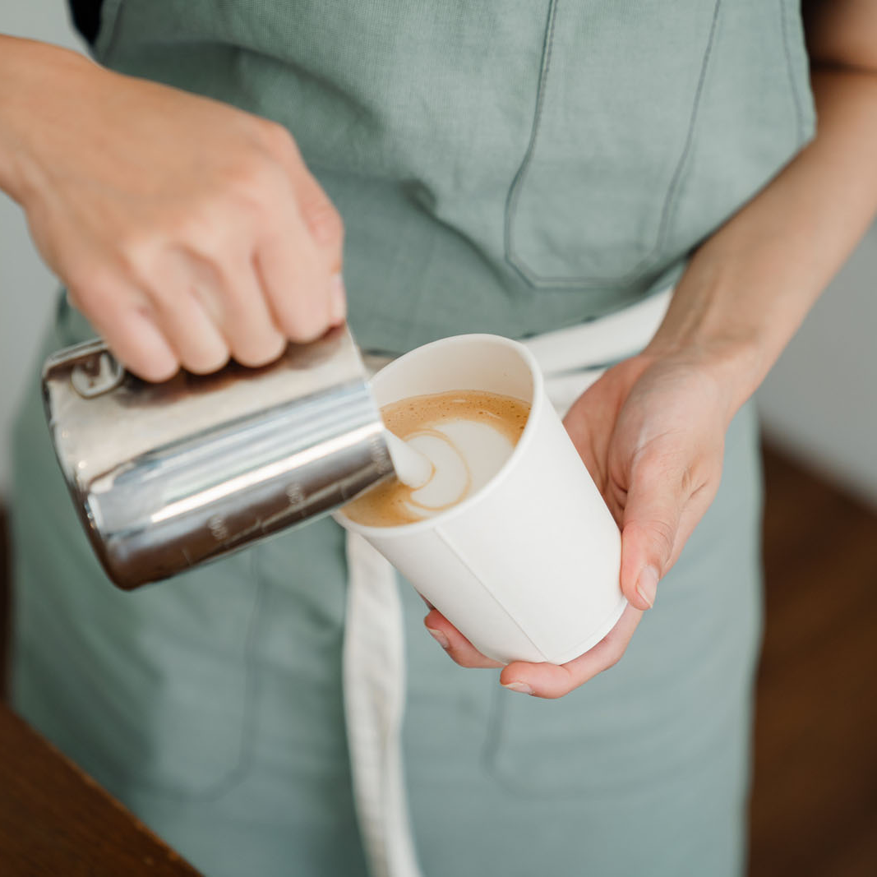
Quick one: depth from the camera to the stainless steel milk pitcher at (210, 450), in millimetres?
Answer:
561 mm or so.
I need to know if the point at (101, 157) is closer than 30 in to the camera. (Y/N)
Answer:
Y.
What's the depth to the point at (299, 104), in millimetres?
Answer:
Depth: 695 mm.
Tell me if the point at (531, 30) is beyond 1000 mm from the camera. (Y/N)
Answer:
N.
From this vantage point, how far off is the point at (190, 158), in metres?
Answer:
Its depth is about 0.523 m.
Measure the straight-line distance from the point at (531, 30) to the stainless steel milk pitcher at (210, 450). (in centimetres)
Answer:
Around 23.3 cm.
